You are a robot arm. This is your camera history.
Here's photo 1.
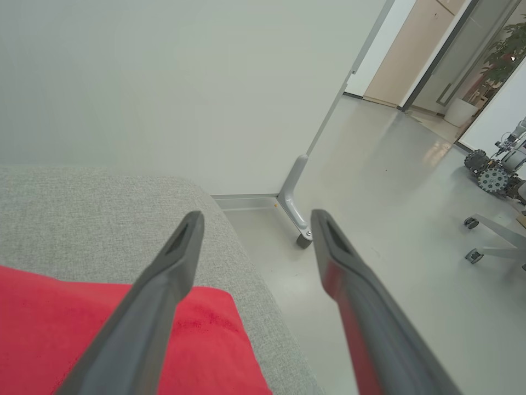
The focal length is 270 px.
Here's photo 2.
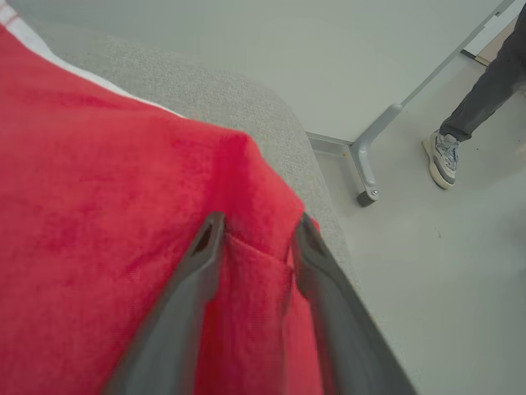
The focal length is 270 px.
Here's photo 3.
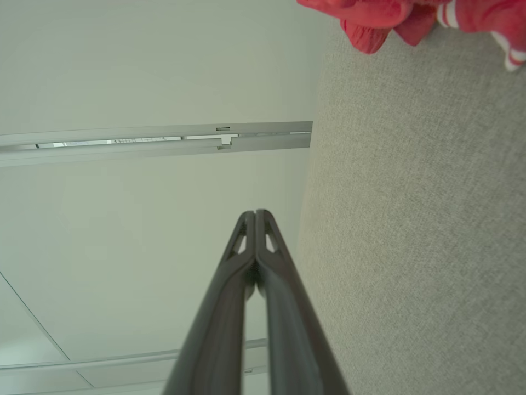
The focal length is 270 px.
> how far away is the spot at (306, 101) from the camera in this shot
0.615 m
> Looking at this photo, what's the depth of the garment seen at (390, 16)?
0.106 m
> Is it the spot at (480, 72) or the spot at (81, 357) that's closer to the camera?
the spot at (480, 72)
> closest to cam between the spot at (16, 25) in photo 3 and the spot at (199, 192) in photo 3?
the spot at (16, 25) in photo 3
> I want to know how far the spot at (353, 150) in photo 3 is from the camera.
0.249 m
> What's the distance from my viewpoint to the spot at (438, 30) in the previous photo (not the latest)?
0.527 m
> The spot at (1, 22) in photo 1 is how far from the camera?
0.342 m
